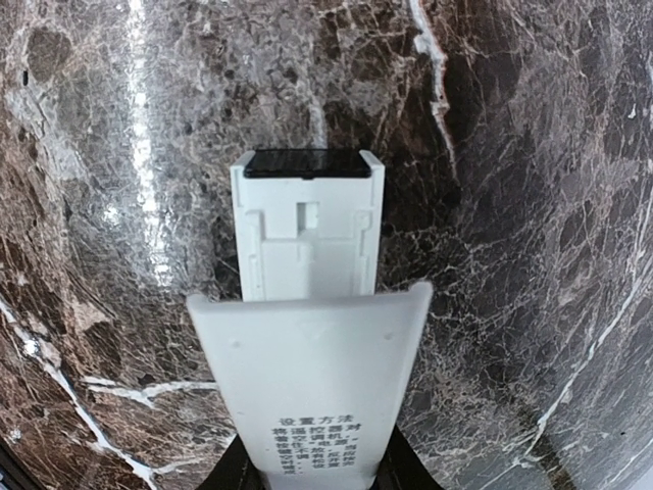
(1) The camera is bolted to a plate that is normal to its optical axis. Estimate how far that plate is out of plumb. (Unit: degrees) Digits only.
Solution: 65
